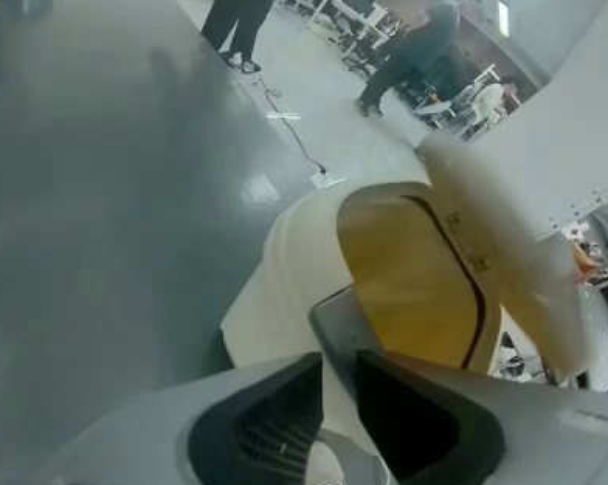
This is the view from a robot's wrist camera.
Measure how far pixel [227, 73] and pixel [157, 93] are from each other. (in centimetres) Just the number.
39.8
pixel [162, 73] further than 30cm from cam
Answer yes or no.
Yes
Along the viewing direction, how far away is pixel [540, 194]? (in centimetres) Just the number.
31.6
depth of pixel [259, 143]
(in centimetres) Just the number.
76.8
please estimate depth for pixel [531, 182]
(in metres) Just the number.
0.323
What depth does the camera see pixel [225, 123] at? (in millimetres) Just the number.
729
